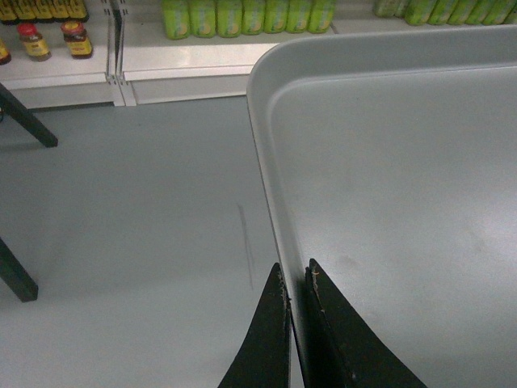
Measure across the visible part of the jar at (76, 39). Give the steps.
Actual size ≈ 7.2 cm
Opposite edges: (67, 43), (88, 36)
Size in pixels = √((88 − 67)² + (43 − 36)²) = 22 px
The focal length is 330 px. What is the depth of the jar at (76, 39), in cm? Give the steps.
Distance = focal length × actual size / size in pixels = 330 × 7.2 / 22 = 108.0 cm
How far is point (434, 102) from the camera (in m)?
0.14
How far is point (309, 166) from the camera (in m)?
0.12
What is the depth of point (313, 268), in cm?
8.5
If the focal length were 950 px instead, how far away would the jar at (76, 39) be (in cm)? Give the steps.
Distance = focal length × actual size / size in pixels = 950 × 7.2 / 22 = 310.9 cm
